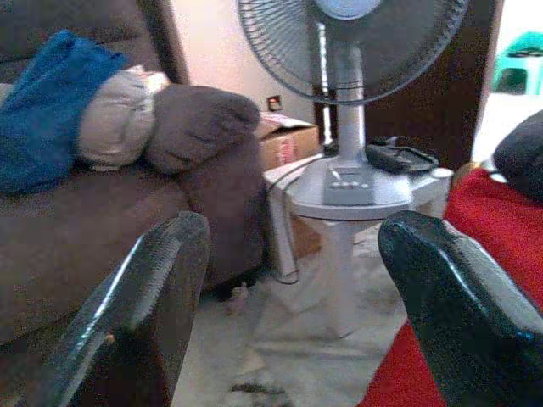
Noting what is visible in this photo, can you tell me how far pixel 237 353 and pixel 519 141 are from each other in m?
0.740

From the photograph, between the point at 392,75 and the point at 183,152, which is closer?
the point at 392,75

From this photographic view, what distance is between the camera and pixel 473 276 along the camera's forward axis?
0.210 feet

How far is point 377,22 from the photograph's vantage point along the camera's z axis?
529 millimetres

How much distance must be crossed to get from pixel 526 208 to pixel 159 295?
47.0 centimetres

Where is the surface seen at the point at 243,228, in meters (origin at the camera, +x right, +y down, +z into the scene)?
(-0.080, 0.073, 0.926)

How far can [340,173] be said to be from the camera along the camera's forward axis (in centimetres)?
75.4

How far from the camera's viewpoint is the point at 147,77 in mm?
1073

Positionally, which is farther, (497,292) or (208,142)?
(208,142)

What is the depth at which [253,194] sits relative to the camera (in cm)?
91.2

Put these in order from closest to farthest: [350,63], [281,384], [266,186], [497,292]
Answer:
[497,292], [350,63], [281,384], [266,186]

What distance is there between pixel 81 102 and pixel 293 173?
1.714 feet

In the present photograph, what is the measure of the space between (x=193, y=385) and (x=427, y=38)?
0.851m

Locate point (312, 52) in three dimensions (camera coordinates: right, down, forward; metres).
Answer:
(0.065, -0.244, 0.558)

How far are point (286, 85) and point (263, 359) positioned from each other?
24.97 inches

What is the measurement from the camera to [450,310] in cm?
6.7

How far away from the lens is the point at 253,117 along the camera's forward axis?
831 mm

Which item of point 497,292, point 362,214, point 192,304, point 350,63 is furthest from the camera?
point 362,214

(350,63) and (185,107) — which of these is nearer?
(350,63)

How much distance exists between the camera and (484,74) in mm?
1107

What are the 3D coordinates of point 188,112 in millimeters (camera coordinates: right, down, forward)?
(-196, -208, 799)

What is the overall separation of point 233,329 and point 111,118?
0.609 meters

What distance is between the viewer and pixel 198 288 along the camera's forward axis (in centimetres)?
9.5
